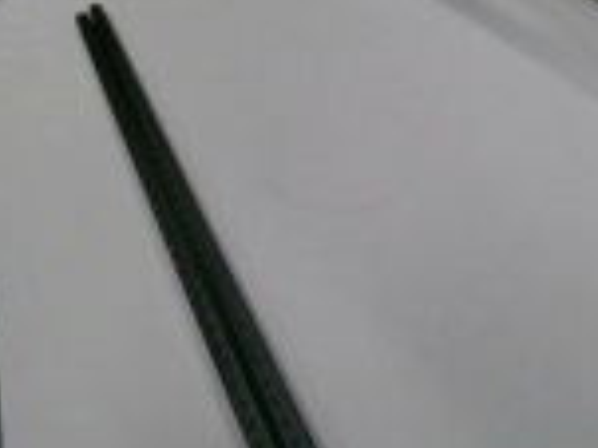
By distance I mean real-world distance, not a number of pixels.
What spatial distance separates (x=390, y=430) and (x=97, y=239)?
84 millimetres

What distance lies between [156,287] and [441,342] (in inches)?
2.49

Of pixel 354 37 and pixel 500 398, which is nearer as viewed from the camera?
pixel 500 398

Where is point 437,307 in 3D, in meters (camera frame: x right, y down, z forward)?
(0.029, 0.017, 0.177)

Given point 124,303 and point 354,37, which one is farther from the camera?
point 354,37

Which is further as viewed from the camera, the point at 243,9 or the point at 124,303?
the point at 243,9

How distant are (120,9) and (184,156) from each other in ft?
0.237

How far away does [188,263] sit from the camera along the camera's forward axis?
0.191m

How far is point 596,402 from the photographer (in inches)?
6.22

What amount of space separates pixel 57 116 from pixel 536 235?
0.427 feet

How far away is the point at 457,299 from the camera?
178mm

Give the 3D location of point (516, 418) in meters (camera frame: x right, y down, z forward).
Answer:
(0.040, 0.036, 0.158)

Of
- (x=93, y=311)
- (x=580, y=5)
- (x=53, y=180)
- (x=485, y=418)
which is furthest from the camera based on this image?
(x=580, y=5)

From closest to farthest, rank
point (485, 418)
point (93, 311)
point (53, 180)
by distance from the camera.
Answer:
point (485, 418) → point (93, 311) → point (53, 180)

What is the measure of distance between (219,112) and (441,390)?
0.100 meters

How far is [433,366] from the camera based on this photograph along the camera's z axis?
0.550 feet

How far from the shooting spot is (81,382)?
0.176 m

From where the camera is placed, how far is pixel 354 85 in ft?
0.749

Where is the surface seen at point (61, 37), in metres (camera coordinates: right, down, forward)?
(-0.071, -0.055, 0.259)

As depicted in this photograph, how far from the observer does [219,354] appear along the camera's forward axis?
0.574 ft

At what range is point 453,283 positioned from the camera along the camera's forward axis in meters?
0.181

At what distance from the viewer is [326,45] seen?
241 millimetres

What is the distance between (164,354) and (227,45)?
104 mm
